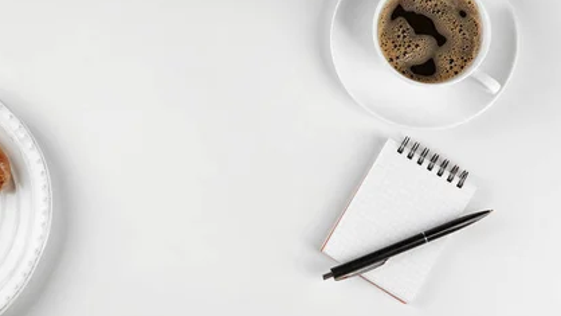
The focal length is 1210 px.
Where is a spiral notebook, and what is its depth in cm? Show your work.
Pixel: (400, 214)
Endpoints: (364, 277), (435, 153)
Span in the image = sqrt((435 - 364)**2 + (277 - 153)**2) = 143 px
True span ~ 11.1 cm
Depth = focal length * true span / span in the image = 1210 * 11.1 / 143 = 93.9 cm
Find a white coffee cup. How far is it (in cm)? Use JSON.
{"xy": [483, 34], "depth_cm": 90.4}
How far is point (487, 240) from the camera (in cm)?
95.0
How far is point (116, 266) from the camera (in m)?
0.95
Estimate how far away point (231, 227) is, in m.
0.95
